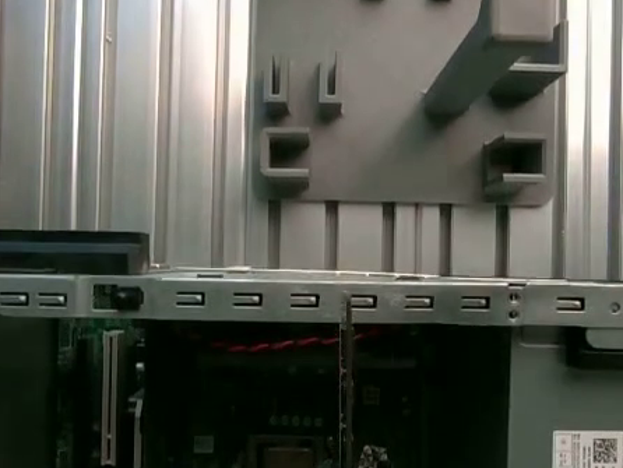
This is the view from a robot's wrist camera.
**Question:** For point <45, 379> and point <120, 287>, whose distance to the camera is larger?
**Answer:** point <45, 379>

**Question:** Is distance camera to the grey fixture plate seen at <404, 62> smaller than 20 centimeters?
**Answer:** no

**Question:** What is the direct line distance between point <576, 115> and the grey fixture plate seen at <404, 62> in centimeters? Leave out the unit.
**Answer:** 12.6

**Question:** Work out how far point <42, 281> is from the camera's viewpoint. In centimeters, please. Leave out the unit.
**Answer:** 21.1

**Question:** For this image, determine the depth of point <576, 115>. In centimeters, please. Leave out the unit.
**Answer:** 39.0

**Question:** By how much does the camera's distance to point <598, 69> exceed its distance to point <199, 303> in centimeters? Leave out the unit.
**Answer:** 18.0

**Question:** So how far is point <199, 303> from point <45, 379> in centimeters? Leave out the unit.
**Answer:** 20.8

